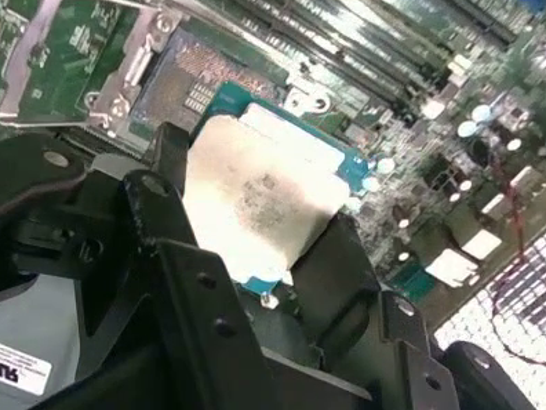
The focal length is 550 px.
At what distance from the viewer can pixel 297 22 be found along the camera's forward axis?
0.814ft

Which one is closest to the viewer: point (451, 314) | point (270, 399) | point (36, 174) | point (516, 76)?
point (270, 399)

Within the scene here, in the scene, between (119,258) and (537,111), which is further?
(537,111)

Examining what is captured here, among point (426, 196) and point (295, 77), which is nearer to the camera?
point (295, 77)

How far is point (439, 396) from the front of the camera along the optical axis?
0.304 ft

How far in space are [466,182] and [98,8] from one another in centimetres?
19.6

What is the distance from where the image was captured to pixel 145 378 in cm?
7.2

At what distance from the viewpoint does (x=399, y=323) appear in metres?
0.12

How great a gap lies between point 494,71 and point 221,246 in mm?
182

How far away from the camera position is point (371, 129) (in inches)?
10.99

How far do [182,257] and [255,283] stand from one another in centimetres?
7.2

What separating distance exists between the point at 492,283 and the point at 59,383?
21.1cm

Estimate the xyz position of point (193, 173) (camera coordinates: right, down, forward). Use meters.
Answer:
(-0.020, -0.008, 0.137)

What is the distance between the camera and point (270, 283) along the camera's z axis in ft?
0.52

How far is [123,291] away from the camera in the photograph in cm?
9.3

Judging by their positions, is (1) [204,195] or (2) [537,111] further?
(2) [537,111]

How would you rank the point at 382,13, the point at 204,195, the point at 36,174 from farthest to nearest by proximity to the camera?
the point at 382,13 > the point at 204,195 > the point at 36,174

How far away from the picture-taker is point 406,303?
0.413 ft

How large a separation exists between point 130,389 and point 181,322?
1.1 centimetres

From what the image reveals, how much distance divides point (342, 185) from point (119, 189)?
0.06 meters

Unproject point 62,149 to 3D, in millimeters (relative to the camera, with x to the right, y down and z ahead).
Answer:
(-42, -11, 105)

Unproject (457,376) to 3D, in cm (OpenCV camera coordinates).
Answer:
(3.7, 3.4, 11.2)

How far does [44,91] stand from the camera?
257 mm
